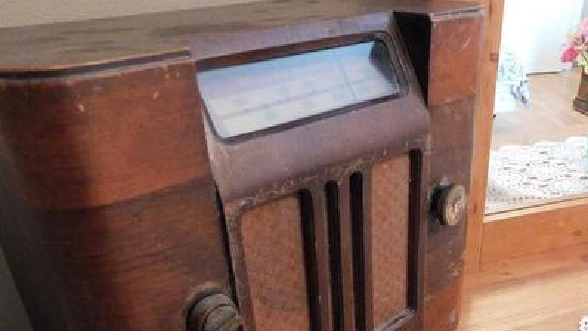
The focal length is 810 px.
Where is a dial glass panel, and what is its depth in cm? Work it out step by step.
Position in the image: (296, 87)
Edges: (206, 105), (392, 67)
Size in the image = sqrt((392 - 206)^2 + (105 - 67)^2) = 190 px
Real size: about 13.0 cm
Depth = focal length * real size / size in the image = 810 * 13.0 / 190 = 55.4 cm
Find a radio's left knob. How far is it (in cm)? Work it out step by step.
Position in the image: (214, 318)
Edges: (188, 316), (240, 319)
Size in the image = sqrt((240 - 188)^2 + (319 - 316)^2) = 52 px
Real size: about 3.3 cm
Depth = focal length * real size / size in the image = 810 * 3.3 / 52 = 51.4 cm
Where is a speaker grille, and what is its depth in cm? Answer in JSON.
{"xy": [278, 290], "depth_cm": 57.8}
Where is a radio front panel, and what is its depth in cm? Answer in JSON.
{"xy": [322, 223], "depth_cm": 58.1}
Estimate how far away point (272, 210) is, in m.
0.550
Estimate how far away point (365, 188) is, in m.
0.596
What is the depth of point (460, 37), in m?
0.618
